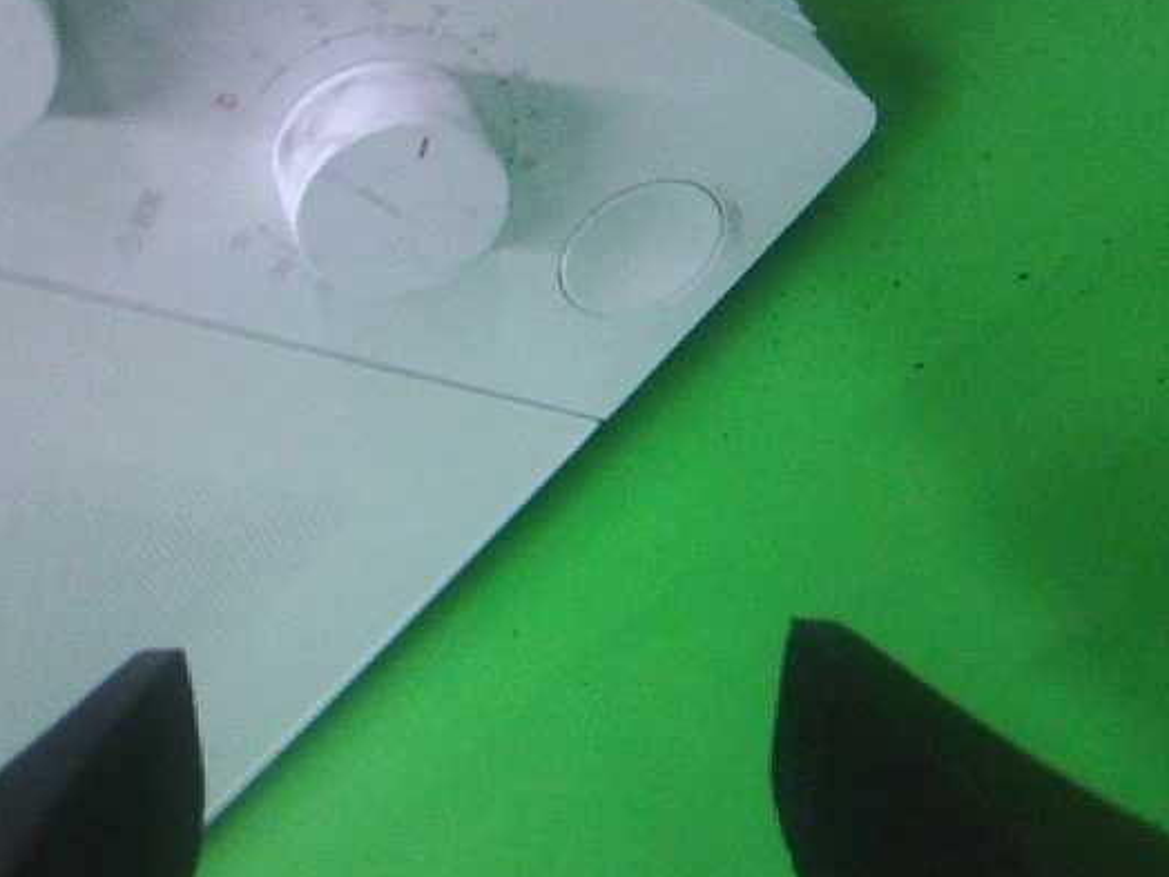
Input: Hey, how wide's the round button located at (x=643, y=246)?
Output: About 3 centimetres.
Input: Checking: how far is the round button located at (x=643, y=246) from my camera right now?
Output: 22 centimetres, roughly.
